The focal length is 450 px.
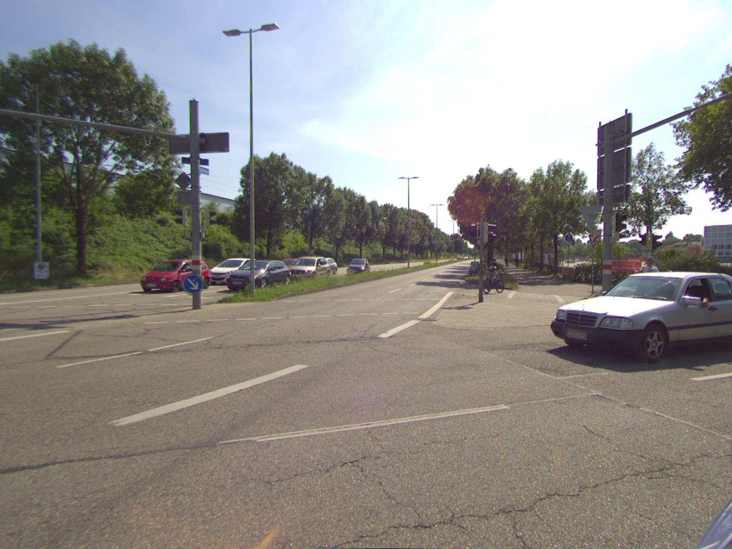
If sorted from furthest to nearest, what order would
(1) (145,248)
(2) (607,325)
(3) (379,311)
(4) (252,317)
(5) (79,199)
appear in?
(1) (145,248) → (5) (79,199) → (3) (379,311) → (4) (252,317) → (2) (607,325)

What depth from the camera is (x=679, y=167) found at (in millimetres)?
25654

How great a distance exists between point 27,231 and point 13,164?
4.16 m

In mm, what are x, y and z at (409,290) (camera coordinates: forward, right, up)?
(22877, 2205, -795)

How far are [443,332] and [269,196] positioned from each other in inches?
1573

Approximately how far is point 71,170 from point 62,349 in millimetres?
25194

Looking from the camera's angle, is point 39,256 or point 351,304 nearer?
point 351,304

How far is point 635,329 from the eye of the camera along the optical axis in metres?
6.96

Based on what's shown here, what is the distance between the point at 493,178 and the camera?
1321 inches

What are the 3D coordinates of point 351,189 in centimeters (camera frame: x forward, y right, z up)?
(7337, -225, 1316)

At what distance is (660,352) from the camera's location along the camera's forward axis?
7073 millimetres

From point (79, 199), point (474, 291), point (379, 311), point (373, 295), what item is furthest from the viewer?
point (79, 199)

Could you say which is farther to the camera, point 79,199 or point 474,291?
point 79,199

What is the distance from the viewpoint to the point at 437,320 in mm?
12060

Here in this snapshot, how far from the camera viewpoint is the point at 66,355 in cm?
765

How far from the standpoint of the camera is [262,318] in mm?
12171

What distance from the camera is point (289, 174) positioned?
50.7 meters

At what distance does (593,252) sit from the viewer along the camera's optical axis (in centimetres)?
3145

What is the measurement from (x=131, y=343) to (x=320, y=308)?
6.97m

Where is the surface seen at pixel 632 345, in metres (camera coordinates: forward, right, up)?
(6.99, 4.20, -1.07)

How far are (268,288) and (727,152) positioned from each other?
26.7m

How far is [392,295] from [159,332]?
11.8m

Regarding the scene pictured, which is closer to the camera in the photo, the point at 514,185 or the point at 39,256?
the point at 39,256
